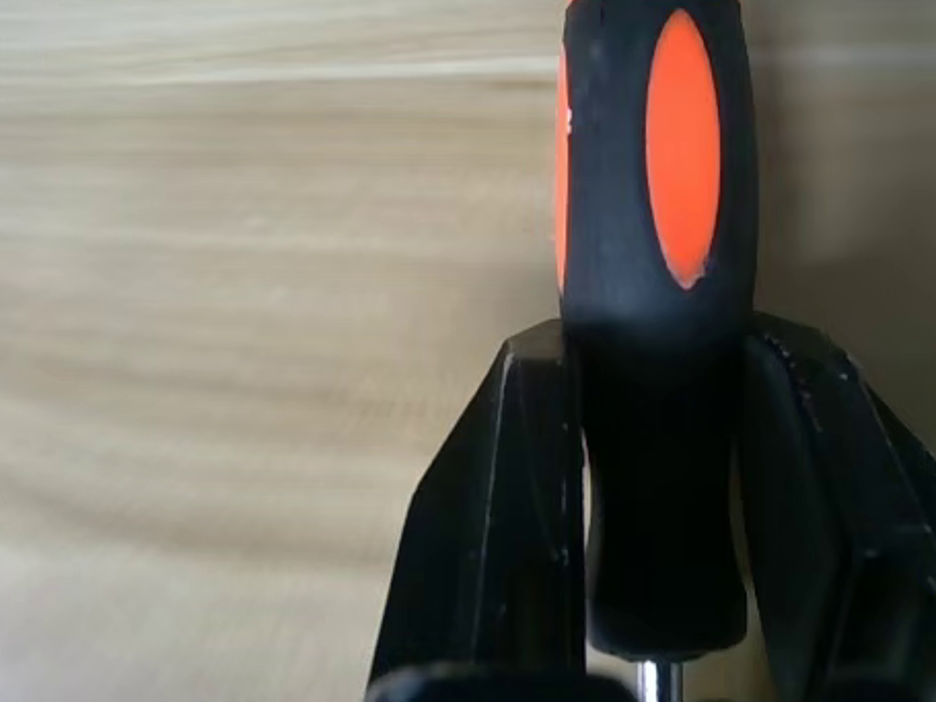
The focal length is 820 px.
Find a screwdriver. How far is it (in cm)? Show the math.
Pixel: (649, 293)
Endpoints: (560, 293), (751, 293)
Apparent size = 751 - 560 = 191 px
Physical size ≈ 2.1 cm
Depth = focal length · physical size / apparent size = 820 · 2.1 / 191 = 9.0 cm
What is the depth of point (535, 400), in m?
0.076
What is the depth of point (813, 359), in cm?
8.1
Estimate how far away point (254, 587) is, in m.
0.122
